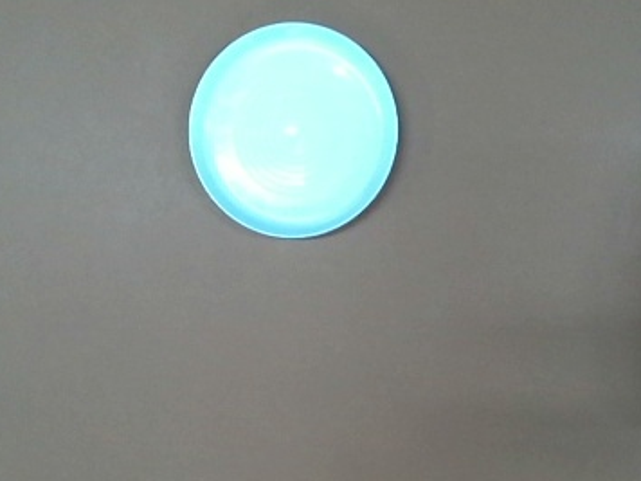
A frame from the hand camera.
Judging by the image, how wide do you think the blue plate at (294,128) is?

187 millimetres

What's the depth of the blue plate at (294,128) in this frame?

623 millimetres

